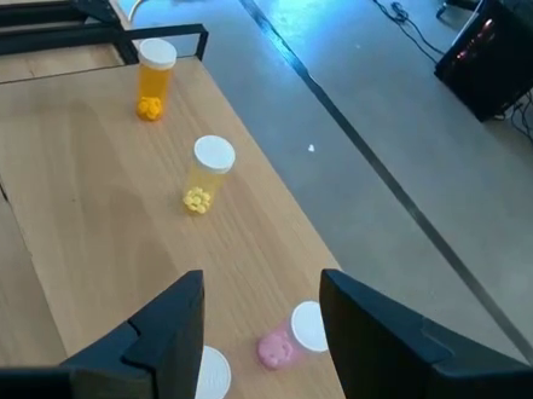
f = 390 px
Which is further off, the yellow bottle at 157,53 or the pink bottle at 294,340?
I'd go with the yellow bottle.
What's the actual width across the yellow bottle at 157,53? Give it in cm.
My estimate is 2.2 centimeters.
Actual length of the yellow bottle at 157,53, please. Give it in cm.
Around 6.4 centimeters, longest side.
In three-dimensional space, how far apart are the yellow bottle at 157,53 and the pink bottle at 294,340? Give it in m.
0.213 meters
